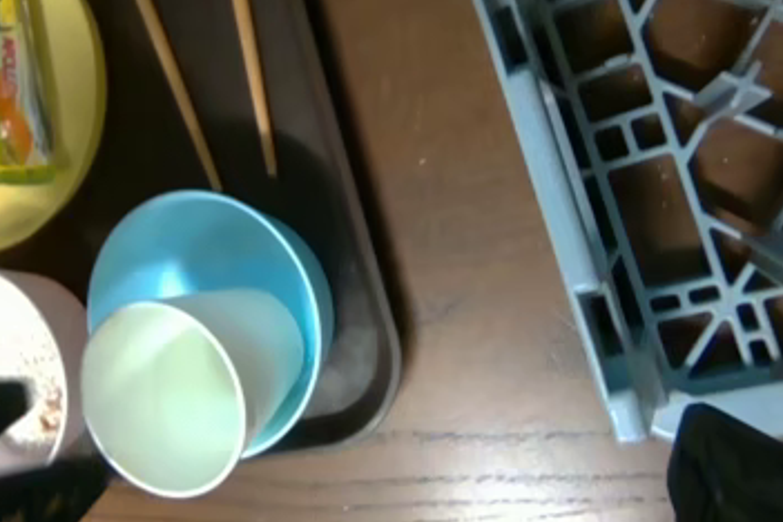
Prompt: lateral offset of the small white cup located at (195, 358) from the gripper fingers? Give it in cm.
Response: 4.5 to the left

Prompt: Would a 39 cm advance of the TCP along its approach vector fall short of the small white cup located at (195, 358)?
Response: no

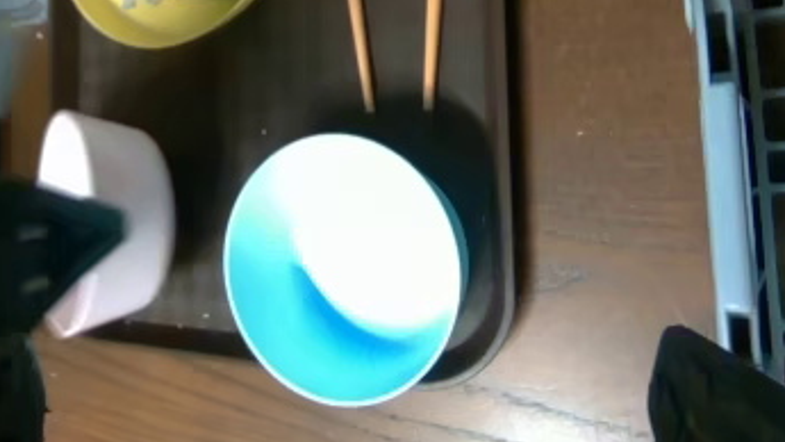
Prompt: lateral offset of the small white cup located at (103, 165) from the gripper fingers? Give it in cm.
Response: 11.9 to the left

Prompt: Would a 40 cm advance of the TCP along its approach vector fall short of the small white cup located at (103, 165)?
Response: no

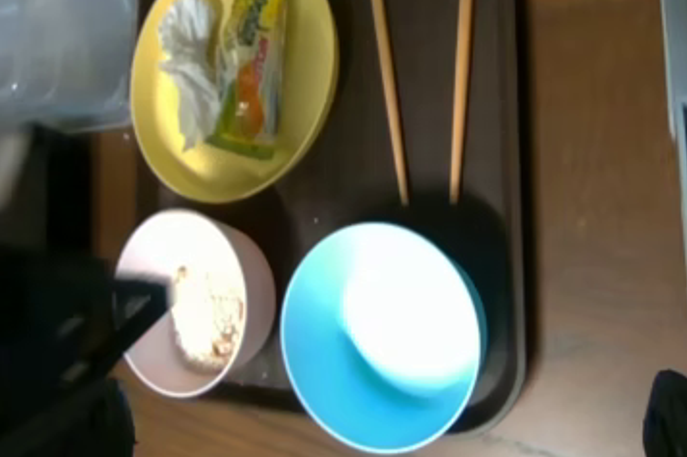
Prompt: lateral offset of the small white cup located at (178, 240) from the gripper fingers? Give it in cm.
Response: 13.9 to the left

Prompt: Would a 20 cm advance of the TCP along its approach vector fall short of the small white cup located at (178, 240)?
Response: yes

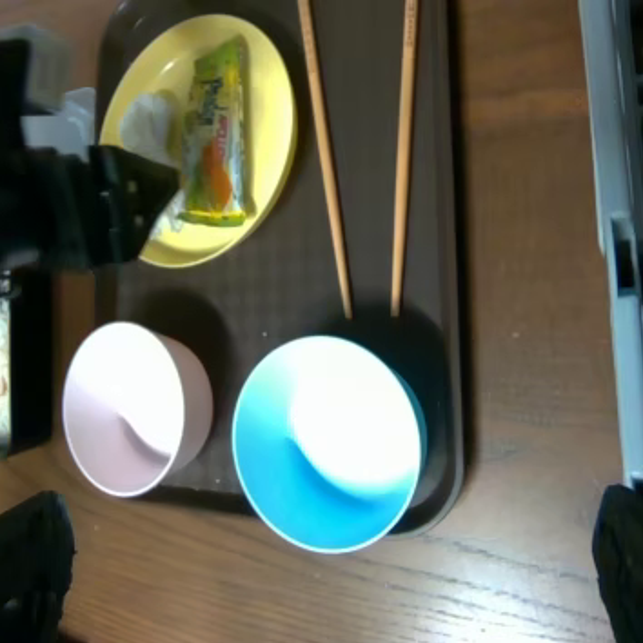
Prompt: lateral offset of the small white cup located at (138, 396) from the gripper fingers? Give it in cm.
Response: 14.2 to the left

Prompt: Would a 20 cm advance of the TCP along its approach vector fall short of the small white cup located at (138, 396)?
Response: yes

